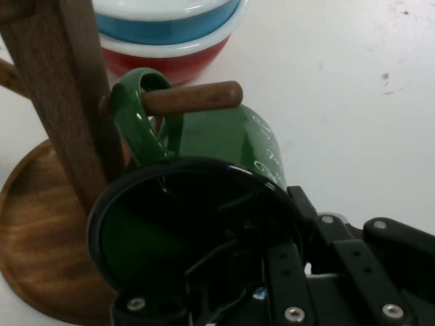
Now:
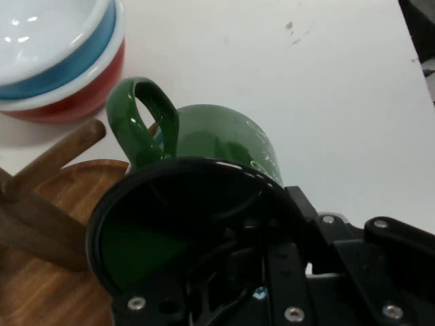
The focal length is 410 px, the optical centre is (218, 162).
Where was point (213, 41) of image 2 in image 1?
[308, 64]
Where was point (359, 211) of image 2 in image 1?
hidden
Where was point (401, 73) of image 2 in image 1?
out of view
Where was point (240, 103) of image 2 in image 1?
[319, 130]
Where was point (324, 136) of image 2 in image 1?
[396, 192]
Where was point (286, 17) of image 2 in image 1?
[384, 67]
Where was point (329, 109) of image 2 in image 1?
[407, 168]
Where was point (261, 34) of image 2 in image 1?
[356, 73]
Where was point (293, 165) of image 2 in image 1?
[358, 209]
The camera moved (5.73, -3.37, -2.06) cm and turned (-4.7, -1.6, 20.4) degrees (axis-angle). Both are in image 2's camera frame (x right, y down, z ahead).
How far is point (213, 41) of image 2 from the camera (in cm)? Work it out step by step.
Same point in image 1: (308, 64)
Lens distortion: small
Without the rotation = (308, 64) rotated by (4.7, 1.6, -20.4) degrees = (275, -1)
Parallax in x = 275 − 213 = 62 px
Pixels from centre = 275 − 218 = 57 px
Depth = (focal length × move right − pixels from centre × move ahead) ÷ parallax = (410 × 5.73 − 57 × (-2.06)) ÷ 62 = (2349.3 − (-117.42)) ÷ 62 = 2466.72 ÷ 62 = 39.8 cm
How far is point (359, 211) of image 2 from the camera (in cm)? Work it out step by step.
Same point in image 1: hidden, so can't triangulate
Depth by eye ≈ 32.0 cm
